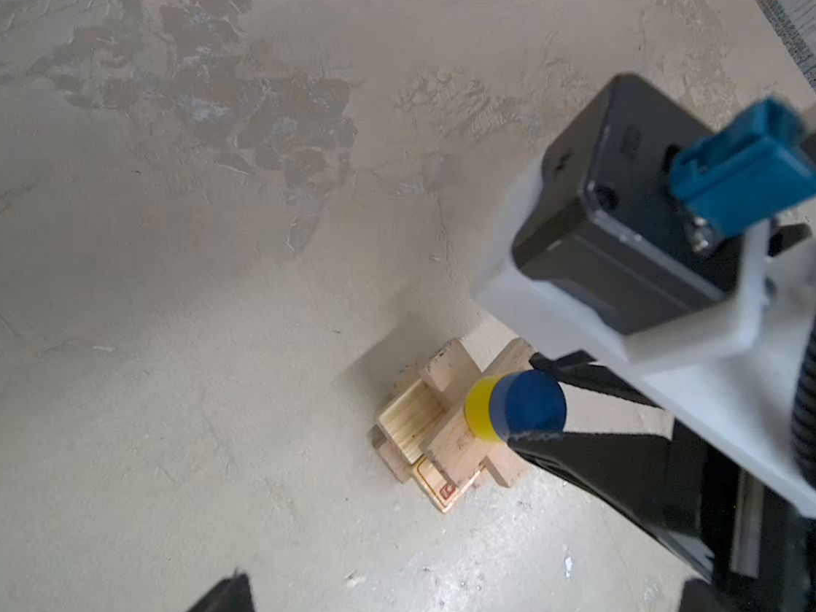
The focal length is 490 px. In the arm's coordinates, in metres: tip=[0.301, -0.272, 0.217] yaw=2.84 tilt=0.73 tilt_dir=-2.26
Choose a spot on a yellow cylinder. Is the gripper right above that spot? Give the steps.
Yellow cylinder: pixel (479, 412)
Spot straight below the gripper: (343, 442)
Gap right in the image ≈ 0.051 m
Gap up in the image ≈ 0.019 m
Image right, in the arm's axes = (cos(yaw), sin(yaw)) = (cos(2.84), sin(2.84)) = (-0.955, 0.297)
Image up, in the arm's axes = (-sin(yaw), cos(yaw)) = (-0.297, -0.955)
Move = gap right × image right + gap up × image up = 0.051 × (-0.955, 0.297) + 0.019 × (-0.297, -0.955) = (-0.054, -0.003) m
Goal = tip + move = (0.301, -0.272) + (-0.054, -0.003) = (0.247, -0.275) m
Distance to move = √((-0.054)² + (-0.003)²) = 0.054 m
Lined up (within 0.02 m)? 0.054 ≥ 0.02, so no
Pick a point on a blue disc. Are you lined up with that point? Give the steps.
Blue disc: pixel (526, 403)
Spot straight below the gripper: (343, 442)
Gap right in the image ≈ 0.060 m
Gap up in the image ≈ 0.023 m
Image right, in the arm's axes = (cos(yaw), sin(yaw)) = (cos(2.84), sin(2.84)) = (-0.955, 0.297)
Image up, in the arm's axes = (-sin(yaw), cos(yaw)) = (-0.297, -0.955)
Move = gap right × image right + gap up × image up = 0.060 × (-0.955, 0.297) + 0.023 × (-0.297, -0.955) = (-0.064, -0.004) m
Goal = tip + move = (0.301, -0.272) + (-0.064, -0.004) = (0.237, -0.276) m
Distance to move = √((-0.064)² + (-0.004)²) = 0.064 m
Lined up (within 0.02 m)? 0.064 ≥ 0.02, so no
